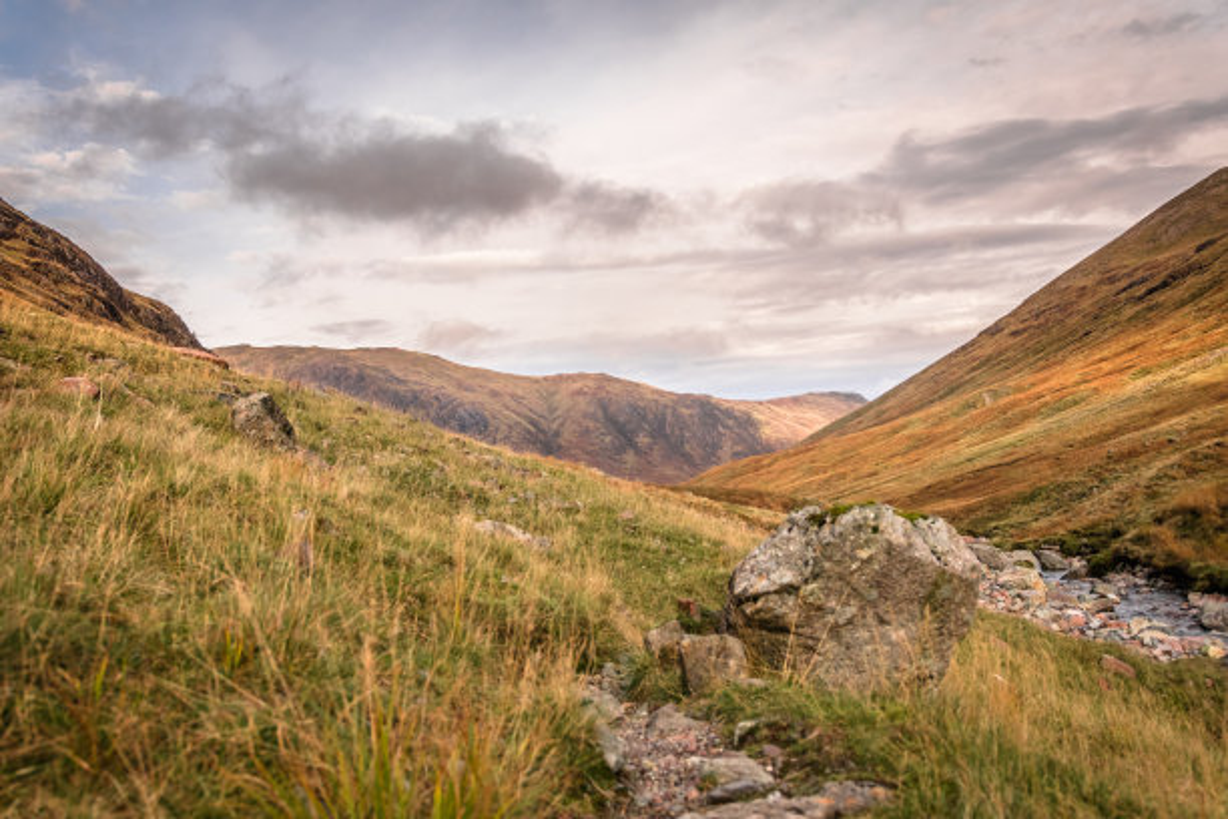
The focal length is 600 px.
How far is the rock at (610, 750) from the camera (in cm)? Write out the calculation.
Opposite edges: (599, 722), (621, 771)
Real size: about 38.4 cm
Apparent size = sqrt((621 - 599)^2 + (771 - 722)^2) = 54 px
Depth = focal length * real size / apparent size = 600 * 38.4 / 54 = 426.7 cm
